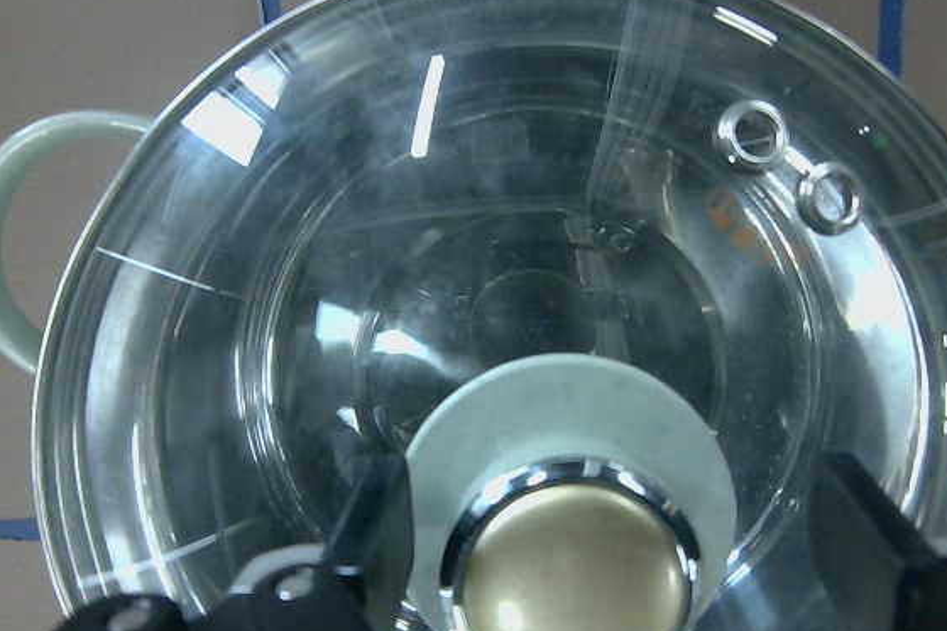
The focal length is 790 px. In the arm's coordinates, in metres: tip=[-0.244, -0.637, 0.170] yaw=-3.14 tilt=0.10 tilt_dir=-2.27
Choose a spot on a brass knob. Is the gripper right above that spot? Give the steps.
Brass knob: pixel (574, 574)
Going straight down, the gripper lands at: (610, 490)
Offset right in the image ≈ -0.009 m
Offset up in the image ≈ -0.002 m
Image right, in the arm's axes = (cos(yaw), sin(yaw)) = (cos(-3.14), sin(-3.14)) = (-1.000, -0.002)
Image up, in the arm's axes = (-sin(yaw), cos(yaw)) = (0.002, -1.000)
Move = offset right * image right + offset up * image up = -0.009 * (-1.000, -0.002) + (-0.002) * (0.002, -1.000) = (0.009, 0.002) m
Target = tip + move = (-0.244, -0.637) + (0.009, 0.002) = (-0.235, -0.635) m
Length of the move = sqrt(0.009^2 + 0.002^2) = 0.009 m
Lined up (within 0.02 m)? 0.009 < 0.02, so yes
